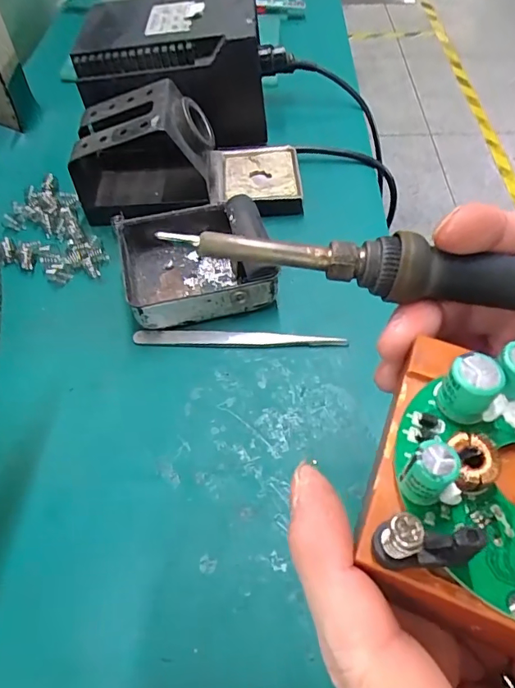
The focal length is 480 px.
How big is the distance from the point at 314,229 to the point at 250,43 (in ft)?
0.533

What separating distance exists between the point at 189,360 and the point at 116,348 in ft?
0.150

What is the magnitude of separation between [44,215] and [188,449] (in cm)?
21.9

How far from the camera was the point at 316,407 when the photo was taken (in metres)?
0.269

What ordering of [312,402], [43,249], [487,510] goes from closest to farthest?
[487,510] → [312,402] → [43,249]

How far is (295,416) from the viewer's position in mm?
265

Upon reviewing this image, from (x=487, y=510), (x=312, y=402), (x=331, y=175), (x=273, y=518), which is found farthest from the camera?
(x=331, y=175)

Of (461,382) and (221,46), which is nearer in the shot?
(461,382)

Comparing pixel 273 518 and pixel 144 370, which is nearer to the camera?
pixel 273 518

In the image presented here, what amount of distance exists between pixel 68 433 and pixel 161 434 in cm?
5.0

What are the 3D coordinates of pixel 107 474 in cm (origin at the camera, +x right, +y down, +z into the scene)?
(-7.6, 6.7, 24.7)

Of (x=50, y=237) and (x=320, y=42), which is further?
(x=320, y=42)

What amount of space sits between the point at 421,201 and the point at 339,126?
3.803 feet

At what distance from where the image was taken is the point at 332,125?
0.444 meters

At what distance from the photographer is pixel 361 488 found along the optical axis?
0.240 metres

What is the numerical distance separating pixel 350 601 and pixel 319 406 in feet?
0.552

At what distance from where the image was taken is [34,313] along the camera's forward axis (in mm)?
314

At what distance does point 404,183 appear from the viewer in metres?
1.544

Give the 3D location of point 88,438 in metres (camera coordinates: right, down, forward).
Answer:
(-0.090, 0.050, 0.258)

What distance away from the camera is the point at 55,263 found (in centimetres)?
33.3

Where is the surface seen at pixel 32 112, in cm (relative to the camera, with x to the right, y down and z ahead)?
(-19.7, -20.2, 42.4)

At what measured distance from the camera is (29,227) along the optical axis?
0.362m

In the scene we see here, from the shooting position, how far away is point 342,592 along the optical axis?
0.104 meters
